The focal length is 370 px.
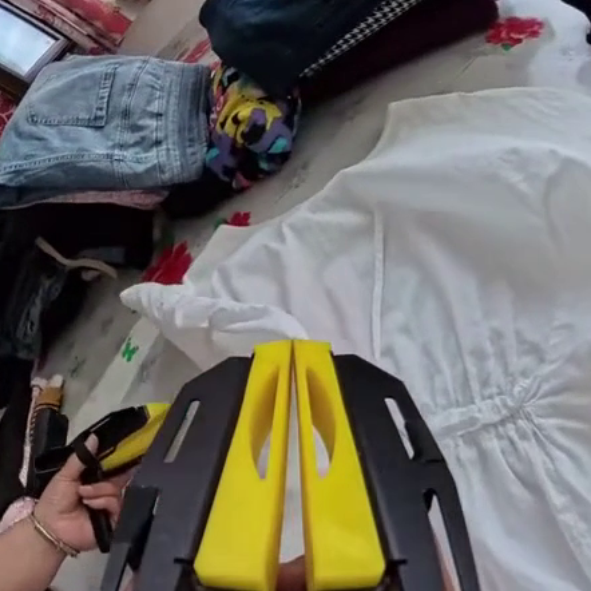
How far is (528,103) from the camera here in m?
0.33

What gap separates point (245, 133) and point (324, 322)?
0.28 meters

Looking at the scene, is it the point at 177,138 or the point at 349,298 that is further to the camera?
the point at 177,138

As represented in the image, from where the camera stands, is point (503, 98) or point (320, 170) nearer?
point (503, 98)

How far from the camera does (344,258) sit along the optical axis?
0.39m

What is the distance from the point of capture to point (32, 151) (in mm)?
473

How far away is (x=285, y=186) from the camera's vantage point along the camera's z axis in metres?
0.52

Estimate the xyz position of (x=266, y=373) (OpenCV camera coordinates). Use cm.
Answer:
(-0.8, 2.2, 10.3)

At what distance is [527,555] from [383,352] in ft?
0.65

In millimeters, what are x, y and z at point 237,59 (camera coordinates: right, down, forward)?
(-73, -322, 457)

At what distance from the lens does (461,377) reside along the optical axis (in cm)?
26.8

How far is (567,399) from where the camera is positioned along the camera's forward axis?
213 millimetres

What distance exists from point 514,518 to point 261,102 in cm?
52.7

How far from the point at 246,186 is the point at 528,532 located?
0.55m

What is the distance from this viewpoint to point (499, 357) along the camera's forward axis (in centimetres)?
25.7

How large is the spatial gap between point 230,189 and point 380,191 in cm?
28.0

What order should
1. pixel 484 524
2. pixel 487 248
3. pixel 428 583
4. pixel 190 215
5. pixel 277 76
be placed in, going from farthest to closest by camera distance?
pixel 190 215, pixel 277 76, pixel 487 248, pixel 484 524, pixel 428 583

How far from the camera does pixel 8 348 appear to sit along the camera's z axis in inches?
32.19

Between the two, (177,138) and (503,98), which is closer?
(503,98)

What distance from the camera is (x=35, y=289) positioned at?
775 millimetres

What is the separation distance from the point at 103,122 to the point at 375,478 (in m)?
0.64

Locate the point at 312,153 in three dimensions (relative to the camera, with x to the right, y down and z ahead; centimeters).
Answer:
(2.5, -20.1, 51.5)

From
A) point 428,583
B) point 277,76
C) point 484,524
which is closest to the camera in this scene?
point 428,583
